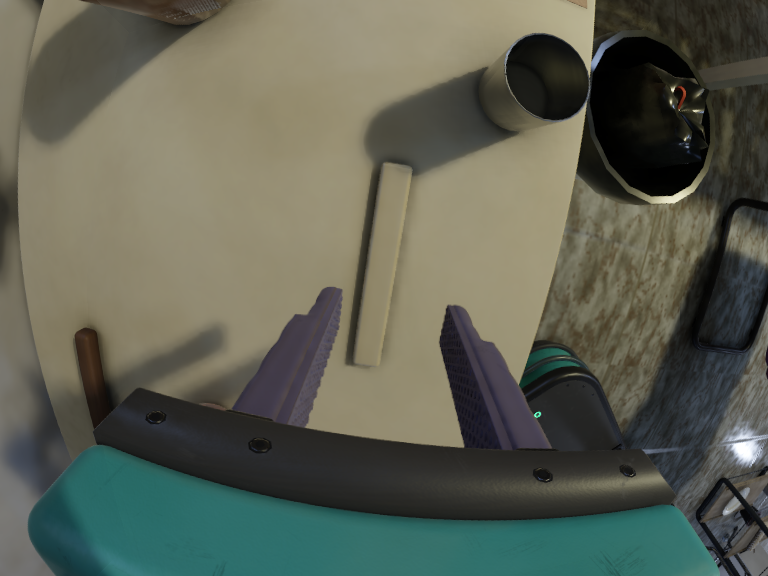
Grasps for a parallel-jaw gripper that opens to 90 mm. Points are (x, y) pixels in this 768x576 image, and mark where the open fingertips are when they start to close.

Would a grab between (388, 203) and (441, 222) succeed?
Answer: No

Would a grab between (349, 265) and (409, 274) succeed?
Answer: Yes

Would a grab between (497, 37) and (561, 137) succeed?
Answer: Yes

